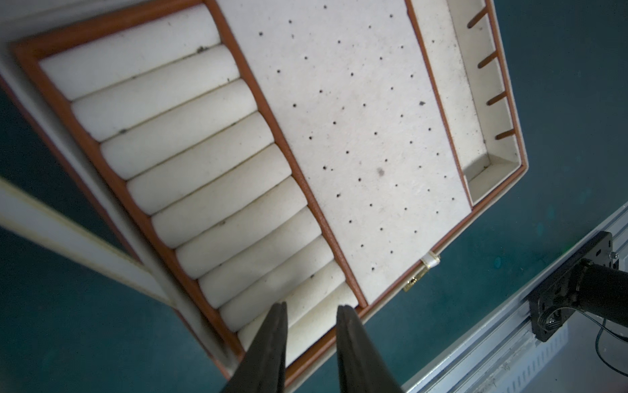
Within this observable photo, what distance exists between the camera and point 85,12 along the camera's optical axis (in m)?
0.070

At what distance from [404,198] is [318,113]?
0.064 metres

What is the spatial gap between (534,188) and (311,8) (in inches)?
12.95

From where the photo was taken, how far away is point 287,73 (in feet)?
0.309

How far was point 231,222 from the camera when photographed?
0.092 m

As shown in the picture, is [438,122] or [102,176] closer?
[102,176]

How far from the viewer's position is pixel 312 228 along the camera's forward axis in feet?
0.347

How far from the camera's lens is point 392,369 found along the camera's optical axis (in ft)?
0.722

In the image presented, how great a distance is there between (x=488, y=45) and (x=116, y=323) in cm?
27.4

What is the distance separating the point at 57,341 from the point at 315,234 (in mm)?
154

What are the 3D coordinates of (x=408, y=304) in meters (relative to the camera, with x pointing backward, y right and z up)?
(-0.217, 0.090, -0.095)

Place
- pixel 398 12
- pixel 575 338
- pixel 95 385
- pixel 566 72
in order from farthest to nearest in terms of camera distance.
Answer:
pixel 575 338 > pixel 566 72 > pixel 95 385 > pixel 398 12

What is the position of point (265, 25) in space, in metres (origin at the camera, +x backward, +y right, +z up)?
(-0.089, -0.020, 0.065)

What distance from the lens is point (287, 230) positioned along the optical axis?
10.1 cm

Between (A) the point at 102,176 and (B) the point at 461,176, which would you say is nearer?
(A) the point at 102,176

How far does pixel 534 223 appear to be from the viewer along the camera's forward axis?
28.1cm

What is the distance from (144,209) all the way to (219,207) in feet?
0.082

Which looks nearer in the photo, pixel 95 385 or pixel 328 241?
pixel 328 241

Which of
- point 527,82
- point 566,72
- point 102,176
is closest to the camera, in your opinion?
point 102,176

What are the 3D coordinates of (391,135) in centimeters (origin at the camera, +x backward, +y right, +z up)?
(-11.6, 4.0, 3.0)

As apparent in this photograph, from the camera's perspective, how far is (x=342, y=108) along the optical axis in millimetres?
105

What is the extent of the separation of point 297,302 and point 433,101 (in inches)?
4.79

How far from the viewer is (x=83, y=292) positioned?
0.126 m
